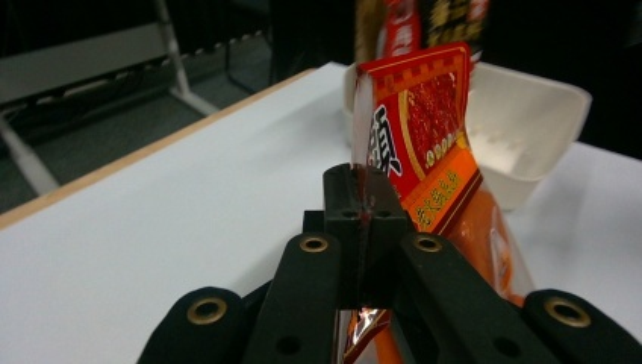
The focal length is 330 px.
### I want to know how far point (606, 213) is from the camera. [centimeters] Roughly is fine.
34

### between point (79, 191) and point (377, 207) which is further from camera
point (79, 191)

### the depth at point (362, 285)? [centimeters] Roughly is fine.
8

### is point (146, 87) nearer to camera compared to point (458, 257)
Answer yes or no.
No

### Say the depth of point (382, 229). [centimeters] Roughly is fine.
8

